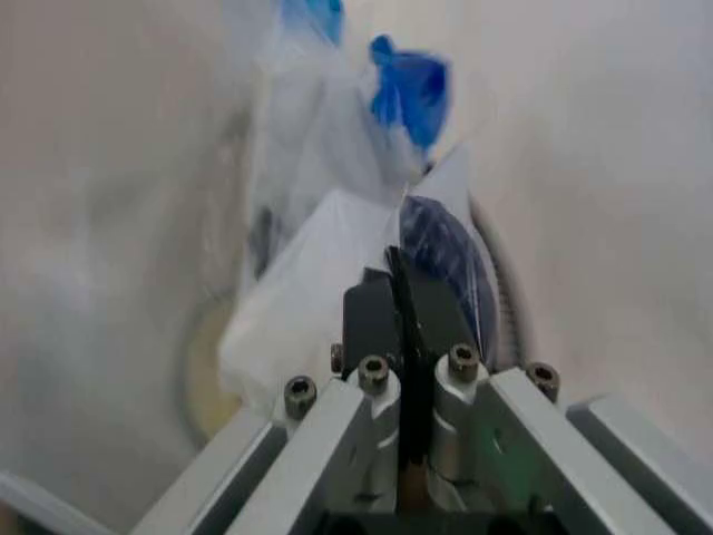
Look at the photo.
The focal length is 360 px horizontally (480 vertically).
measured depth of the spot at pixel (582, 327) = 30.9 centimetres
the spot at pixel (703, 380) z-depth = 24.8 centimetres
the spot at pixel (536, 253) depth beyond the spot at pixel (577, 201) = 4.4 centimetres
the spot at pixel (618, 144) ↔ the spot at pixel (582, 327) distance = 12.1 centimetres
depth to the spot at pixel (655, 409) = 27.9 centimetres
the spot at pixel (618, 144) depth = 24.5 centimetres
